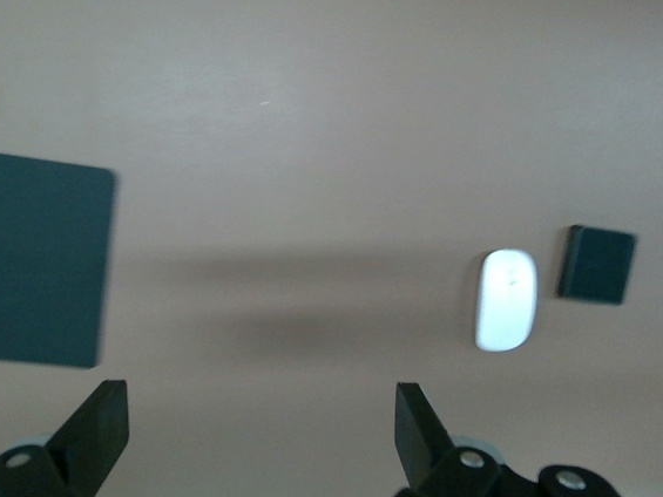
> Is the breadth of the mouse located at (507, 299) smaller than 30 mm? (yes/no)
no
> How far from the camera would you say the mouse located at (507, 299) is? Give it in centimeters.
48.7 cm
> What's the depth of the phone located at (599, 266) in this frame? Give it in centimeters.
50.5 cm
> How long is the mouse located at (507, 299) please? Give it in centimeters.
11.5 cm
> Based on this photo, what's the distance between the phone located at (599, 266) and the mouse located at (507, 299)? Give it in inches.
4.7 in
